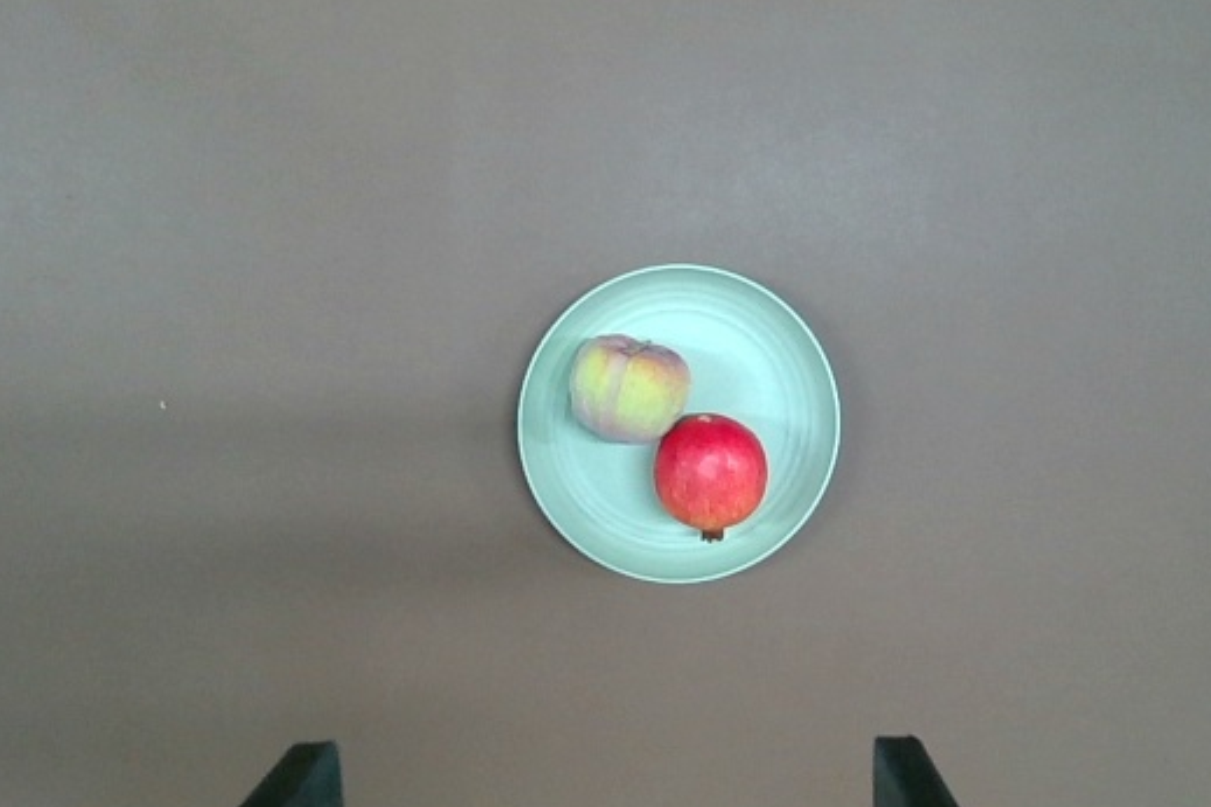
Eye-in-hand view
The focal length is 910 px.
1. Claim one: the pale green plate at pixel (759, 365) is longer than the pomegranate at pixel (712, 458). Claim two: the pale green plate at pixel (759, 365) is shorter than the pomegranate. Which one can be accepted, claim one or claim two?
claim one
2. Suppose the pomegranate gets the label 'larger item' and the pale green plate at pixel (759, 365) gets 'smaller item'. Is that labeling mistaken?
yes
